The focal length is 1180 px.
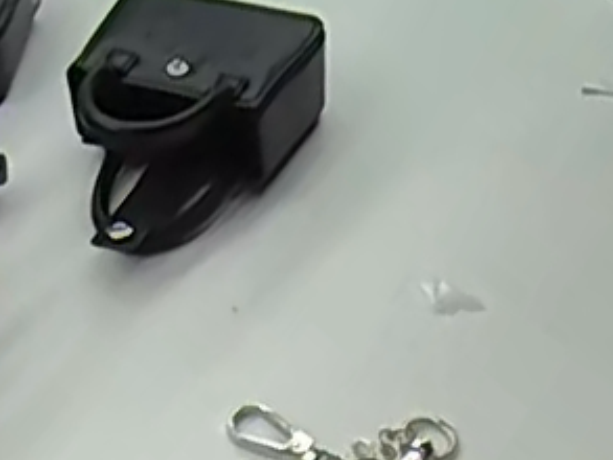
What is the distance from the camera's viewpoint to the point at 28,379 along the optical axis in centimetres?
34.3

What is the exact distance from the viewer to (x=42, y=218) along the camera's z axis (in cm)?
38.5

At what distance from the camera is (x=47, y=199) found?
1.284 feet

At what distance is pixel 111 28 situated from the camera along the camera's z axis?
404 millimetres

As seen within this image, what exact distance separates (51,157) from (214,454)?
5.22 inches

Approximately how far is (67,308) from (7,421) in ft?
0.141

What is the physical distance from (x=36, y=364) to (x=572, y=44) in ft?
0.908

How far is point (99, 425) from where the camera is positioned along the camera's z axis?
33.0 centimetres

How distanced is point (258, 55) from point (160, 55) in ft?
0.108

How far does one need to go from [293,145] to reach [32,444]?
0.458ft

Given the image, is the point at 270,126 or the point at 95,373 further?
the point at 270,126

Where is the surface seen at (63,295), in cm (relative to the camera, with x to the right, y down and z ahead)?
(-7.4, 2.0, 36.5)

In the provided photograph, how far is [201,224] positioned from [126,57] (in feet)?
0.201

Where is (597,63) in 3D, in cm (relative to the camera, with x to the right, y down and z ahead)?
(12.3, -7.0, 49.7)

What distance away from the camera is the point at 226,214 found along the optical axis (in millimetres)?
395

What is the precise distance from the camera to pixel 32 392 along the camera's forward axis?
33.9 cm

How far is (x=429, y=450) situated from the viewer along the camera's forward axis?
1.070 feet

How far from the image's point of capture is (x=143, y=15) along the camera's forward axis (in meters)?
0.411

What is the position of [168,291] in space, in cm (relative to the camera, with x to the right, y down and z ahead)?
(-4.3, 1.9, 37.2)
